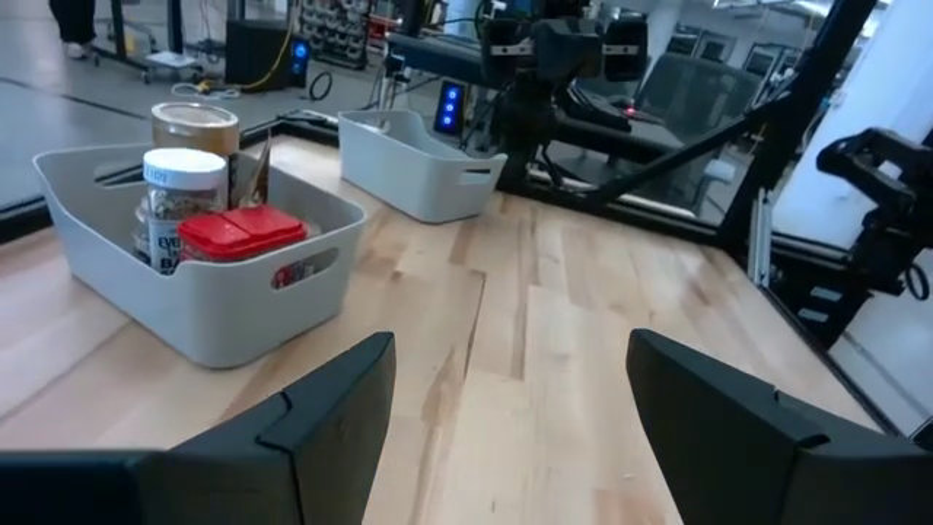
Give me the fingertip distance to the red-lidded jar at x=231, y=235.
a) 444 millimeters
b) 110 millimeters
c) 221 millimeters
c
